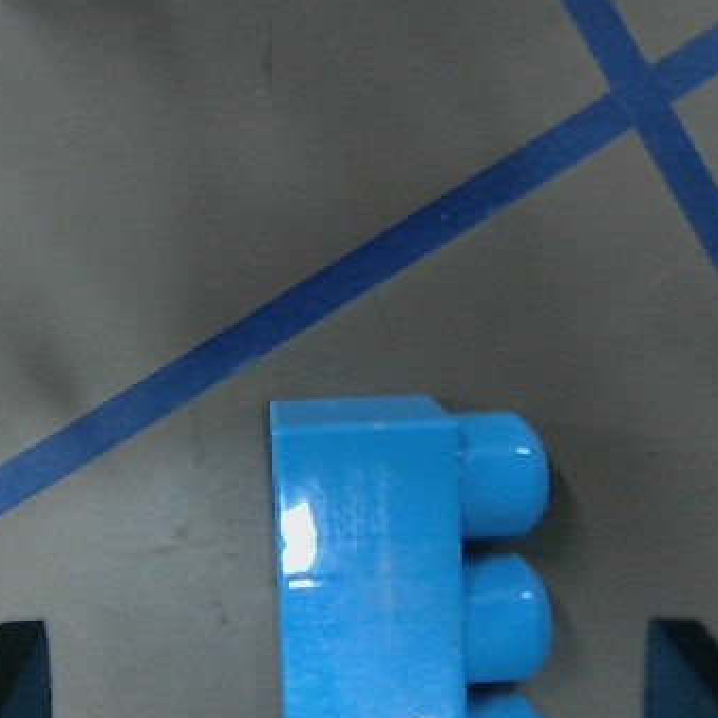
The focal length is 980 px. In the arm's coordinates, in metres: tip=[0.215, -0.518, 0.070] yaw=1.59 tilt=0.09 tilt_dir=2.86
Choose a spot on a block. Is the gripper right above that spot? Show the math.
Block: at (368, 600)
Spot straight below the gripper: (336, 564)
Offset right in the image: about 0.006 m
Offset up in the image: about -0.007 m
Image right, in the arm's axes = (cos(yaw), sin(yaw)) = (cos(1.59), sin(1.59)) = (-0.019, 1.000)
Image up, in the arm's axes = (-sin(yaw), cos(yaw)) = (-1.000, -0.019)
Move = offset right * image right + offset up * image up = 0.006 * (-0.019, 1.000) + (-0.007) * (-1.000, -0.019) = (0.007, 0.006) m
Target = tip + move = (0.215, -0.518) + (0.007, 0.006) = (0.222, -0.512) m
Length of the move = sqrt(0.007^2 + 0.006^2) = 0.009 m
Lined up (within 0.02 m)? 0.009 < 0.02, so yes
